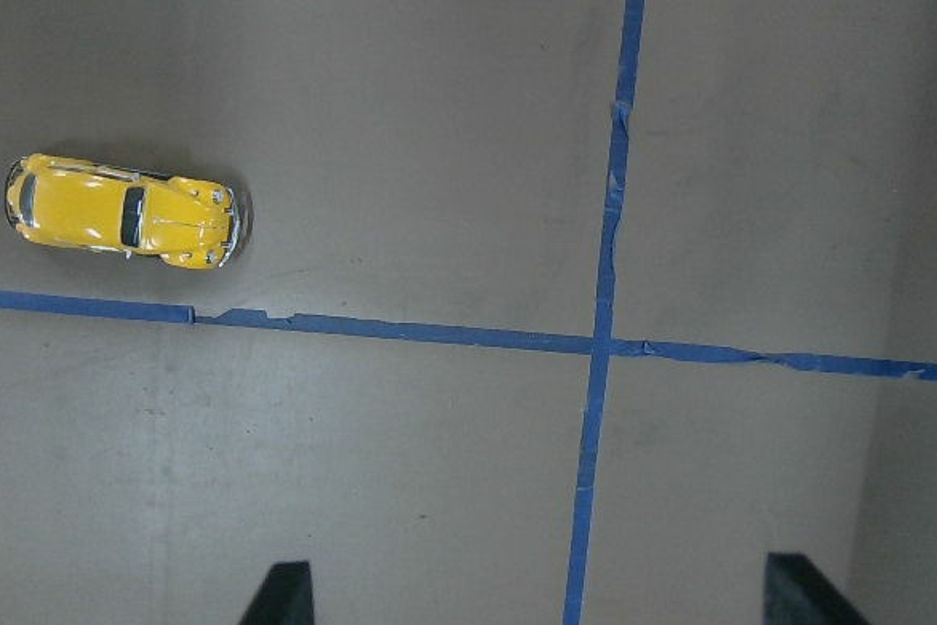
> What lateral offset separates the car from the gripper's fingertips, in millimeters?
Left 223 mm
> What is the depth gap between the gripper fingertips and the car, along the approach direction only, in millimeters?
Approx. 226 mm
